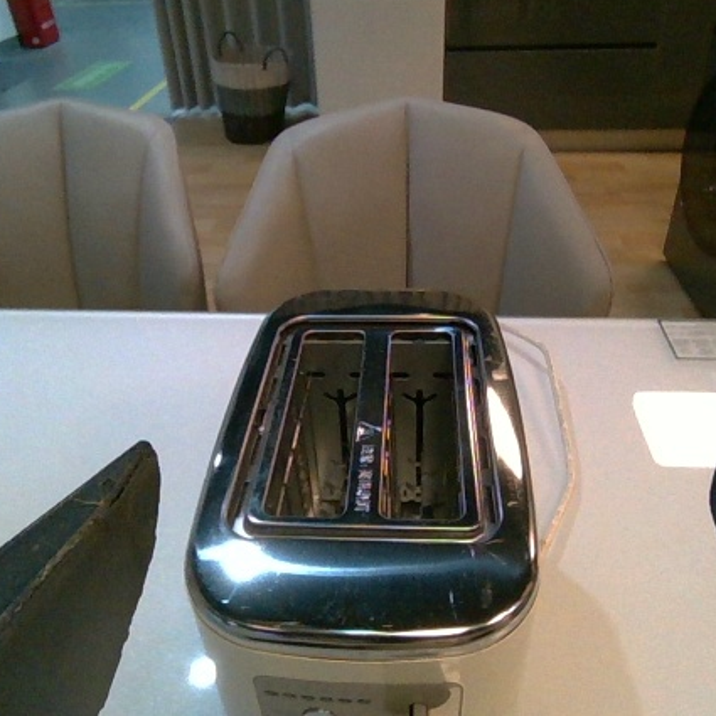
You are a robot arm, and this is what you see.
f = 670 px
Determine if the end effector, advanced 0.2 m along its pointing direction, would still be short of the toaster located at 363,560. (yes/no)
no
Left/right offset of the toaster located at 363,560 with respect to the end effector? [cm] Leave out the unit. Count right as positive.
-1.5
